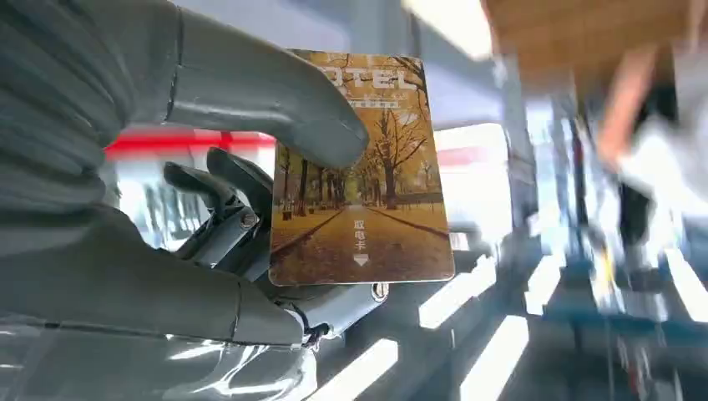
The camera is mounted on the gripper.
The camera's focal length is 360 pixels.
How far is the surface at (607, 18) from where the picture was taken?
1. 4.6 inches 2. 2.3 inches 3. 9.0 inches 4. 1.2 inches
3.
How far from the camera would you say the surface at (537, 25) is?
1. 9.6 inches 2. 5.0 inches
1.
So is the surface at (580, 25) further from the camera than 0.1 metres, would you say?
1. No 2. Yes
2.
